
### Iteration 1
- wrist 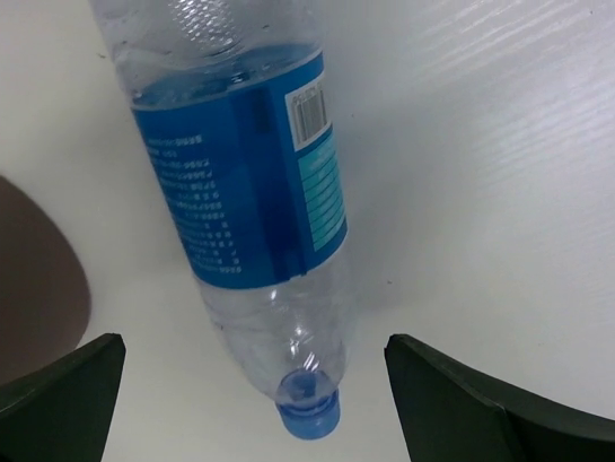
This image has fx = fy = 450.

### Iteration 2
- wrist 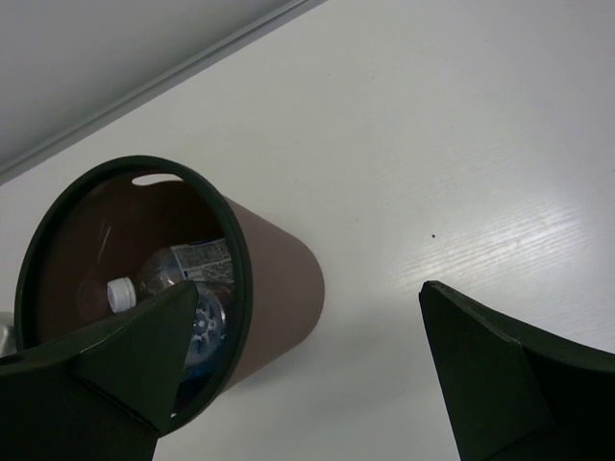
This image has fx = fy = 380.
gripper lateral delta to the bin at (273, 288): 31 mm left
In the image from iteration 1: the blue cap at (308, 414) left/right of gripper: right
